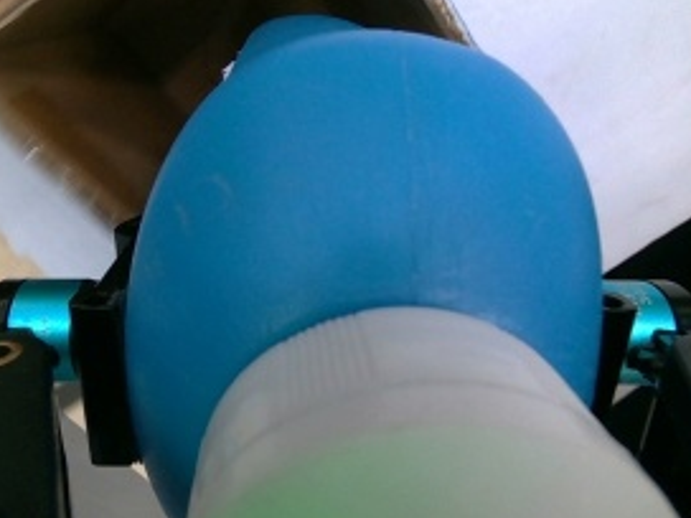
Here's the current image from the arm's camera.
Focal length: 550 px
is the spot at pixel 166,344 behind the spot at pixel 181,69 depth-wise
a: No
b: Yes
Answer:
a
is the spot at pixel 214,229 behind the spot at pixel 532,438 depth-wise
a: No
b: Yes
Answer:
b
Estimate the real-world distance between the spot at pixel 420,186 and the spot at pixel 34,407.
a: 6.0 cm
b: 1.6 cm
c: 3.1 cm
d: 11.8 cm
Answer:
a
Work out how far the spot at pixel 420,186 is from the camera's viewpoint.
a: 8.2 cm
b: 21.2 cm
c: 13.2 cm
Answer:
a
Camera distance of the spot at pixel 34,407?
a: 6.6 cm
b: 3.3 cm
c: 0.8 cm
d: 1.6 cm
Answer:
a
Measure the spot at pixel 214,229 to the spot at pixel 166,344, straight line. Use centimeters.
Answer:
1.9 cm
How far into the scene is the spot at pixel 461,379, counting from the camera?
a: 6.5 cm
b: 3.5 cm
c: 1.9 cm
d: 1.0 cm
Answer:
a
